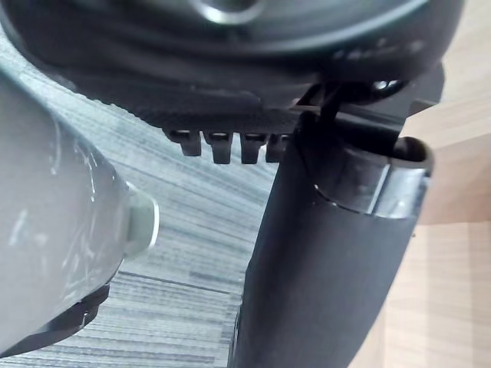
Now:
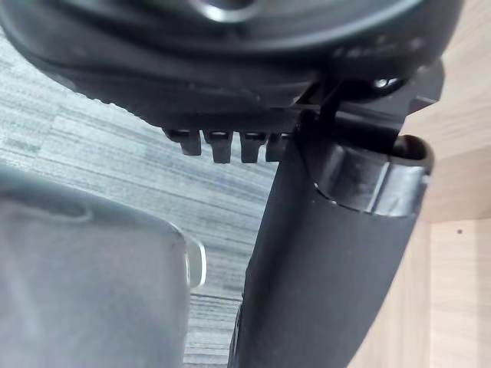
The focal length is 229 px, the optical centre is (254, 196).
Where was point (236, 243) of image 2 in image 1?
[208, 230]
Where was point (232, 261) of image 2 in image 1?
[202, 247]
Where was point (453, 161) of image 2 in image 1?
hidden
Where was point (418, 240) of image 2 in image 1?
hidden
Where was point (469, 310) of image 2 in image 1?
[420, 306]
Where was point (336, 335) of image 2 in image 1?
on the gripper
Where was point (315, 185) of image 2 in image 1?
on the gripper
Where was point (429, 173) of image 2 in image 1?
on the gripper
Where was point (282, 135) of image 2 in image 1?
on the gripper
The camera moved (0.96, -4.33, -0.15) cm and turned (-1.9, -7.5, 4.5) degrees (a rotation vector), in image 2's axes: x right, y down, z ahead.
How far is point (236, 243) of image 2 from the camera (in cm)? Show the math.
In image 1: (208, 230)
Lens distortion: small
Corrected for the turn = (208, 230) rotated by (1.9, 7.5, -4.5) degrees = (241, 224)
Shift in y = 224 - 243 = -19 px
Pixels from centre = 224 - 196 = 28 px
Depth = (focal length * move down - pixels from centre * move ahead) / shift = (229 * (-4.33) - 28 * (-0.15)) / (-19) = (-991.57 - (-4.2)) / (-19) = -987.37 / (-19) = 52.0 cm
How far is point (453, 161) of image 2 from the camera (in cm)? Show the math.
In image 1: hidden, so can't triangulate
Depth by eye ≈ 37.6 cm
